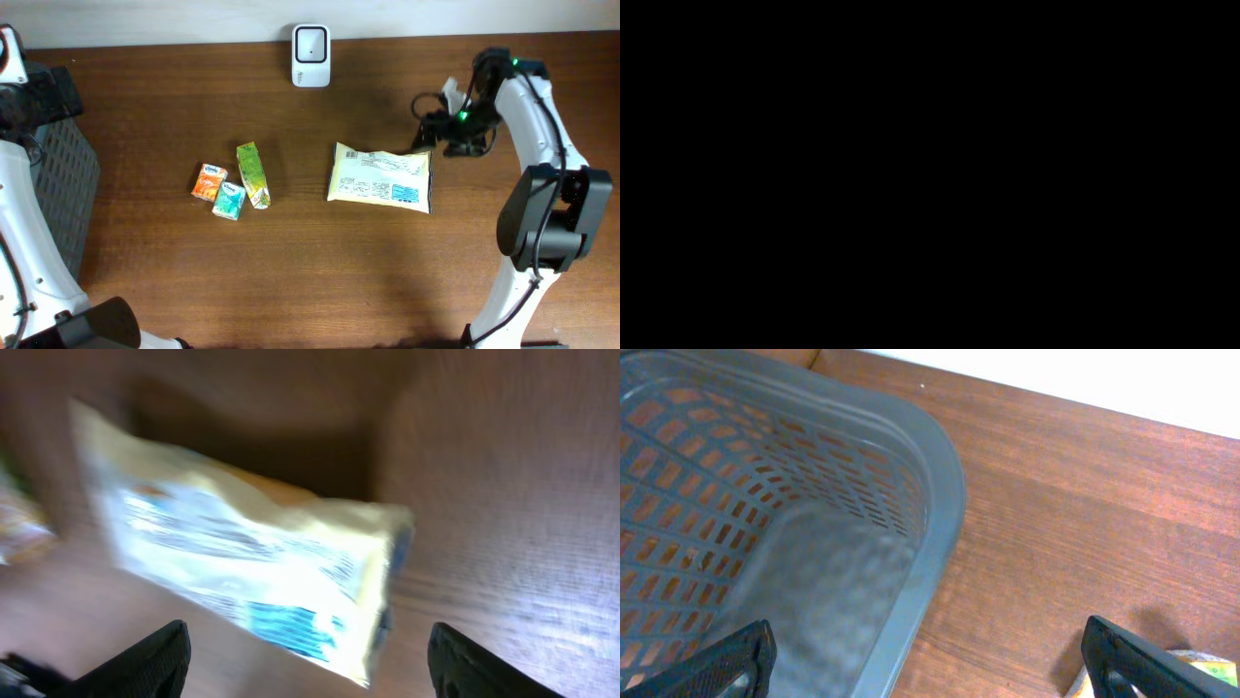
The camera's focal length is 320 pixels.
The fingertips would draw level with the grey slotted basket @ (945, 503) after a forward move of 75 millimeters.
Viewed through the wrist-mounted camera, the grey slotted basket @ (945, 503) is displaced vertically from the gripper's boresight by 12 millimeters up.
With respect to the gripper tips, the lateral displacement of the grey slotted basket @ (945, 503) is 7 millimeters to the right.
